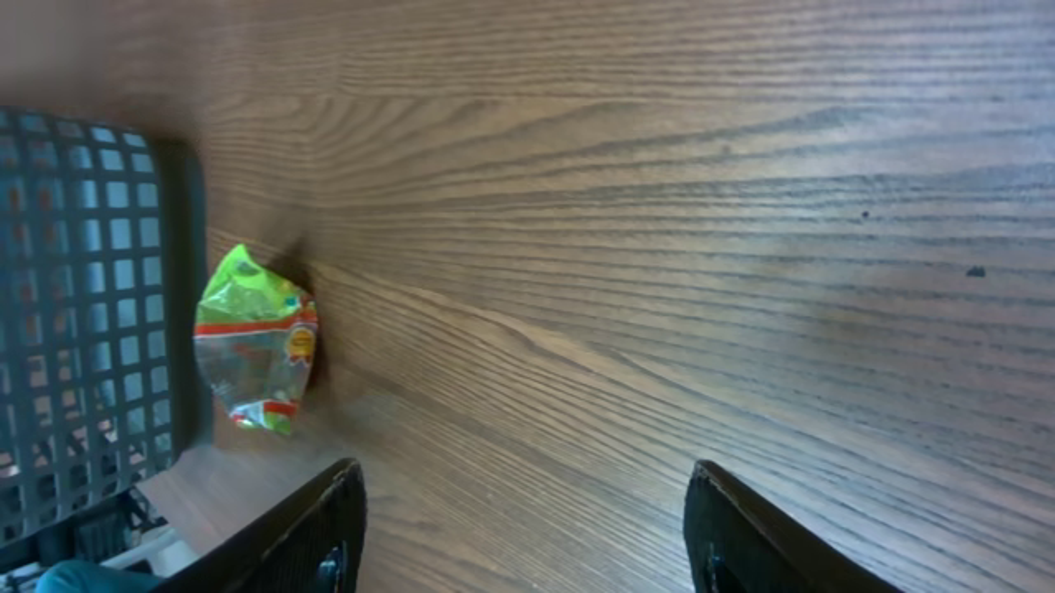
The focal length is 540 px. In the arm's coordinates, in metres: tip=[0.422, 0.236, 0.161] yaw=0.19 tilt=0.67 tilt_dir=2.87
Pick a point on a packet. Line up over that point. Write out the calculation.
Packet: at (254, 318)
Spot straight below the gripper: (749, 329)
Error right in the image ≈ -0.350 m
Error up in the image ≈ -0.032 m (as if seen from straight overhead; perspective puts the point's pixel above the landing spot)
Image right, in the arm's axes = (cos(yaw), sin(yaw)) = (cos(0.19), sin(0.19)) = (0.982, 0.189)
Image up, in the arm's axes = (-sin(yaw), cos(yaw)) = (-0.189, 0.982)
Move = error right · image right + error up · image up = -0.350 · (0.982, 0.189) + (-0.032) · (-0.189, 0.982) = (-0.338, -0.098) m
New position = tip + move = (0.422, 0.236) + (-0.338, -0.098) = (0.084, 0.138) m
Length of the move = √((-0.338)² + (-0.098)²) = 0.352 m
Already lined up (within 0.02 m)? 0.352 ≥ 0.02, so no
